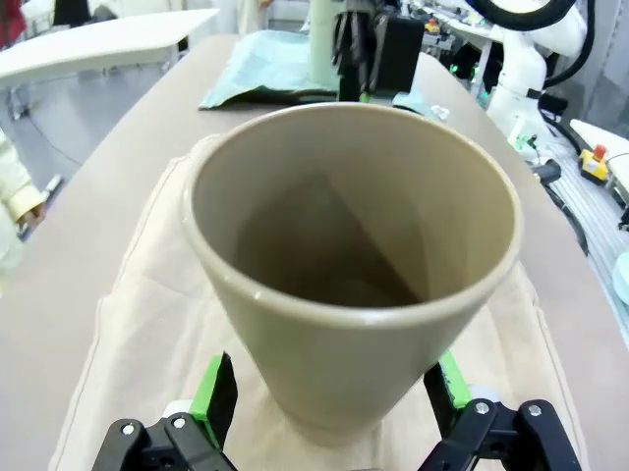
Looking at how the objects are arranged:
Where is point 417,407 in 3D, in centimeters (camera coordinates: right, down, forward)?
(6.6, 10.6, 20.5)

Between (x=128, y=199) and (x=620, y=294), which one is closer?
(x=128, y=199)

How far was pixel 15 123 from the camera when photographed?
2.170m

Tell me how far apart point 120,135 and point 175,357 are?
33.7 cm

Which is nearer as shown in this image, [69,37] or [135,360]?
[135,360]

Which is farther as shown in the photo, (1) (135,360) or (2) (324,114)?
(1) (135,360)

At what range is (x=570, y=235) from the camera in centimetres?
35.8

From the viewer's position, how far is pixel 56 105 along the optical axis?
239.3 centimetres

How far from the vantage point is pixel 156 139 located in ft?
1.332

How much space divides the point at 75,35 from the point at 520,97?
5.106 feet

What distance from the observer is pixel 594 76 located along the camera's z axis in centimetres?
240.6

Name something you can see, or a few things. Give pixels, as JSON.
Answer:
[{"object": "brown cup", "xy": [352, 255]}]

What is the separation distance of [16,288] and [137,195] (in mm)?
154

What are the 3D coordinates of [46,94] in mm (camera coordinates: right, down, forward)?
(-2631, -1450, 2588)

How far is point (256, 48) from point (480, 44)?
6.990ft

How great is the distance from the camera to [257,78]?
546 millimetres

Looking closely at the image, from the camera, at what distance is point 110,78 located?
2.827m

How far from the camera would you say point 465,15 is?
187.4cm
